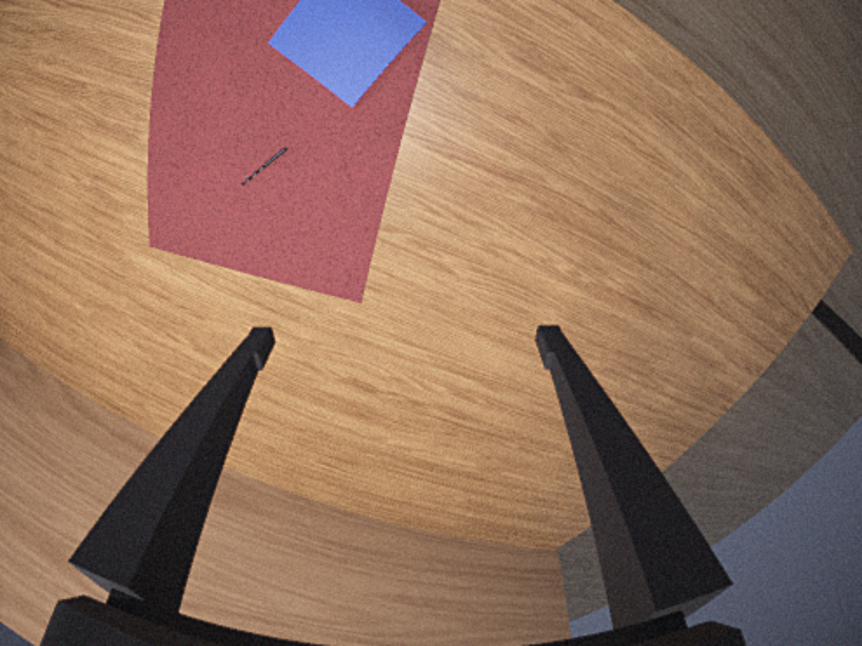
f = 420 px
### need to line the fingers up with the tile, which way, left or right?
left

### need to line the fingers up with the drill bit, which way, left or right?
left

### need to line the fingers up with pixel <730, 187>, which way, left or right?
right

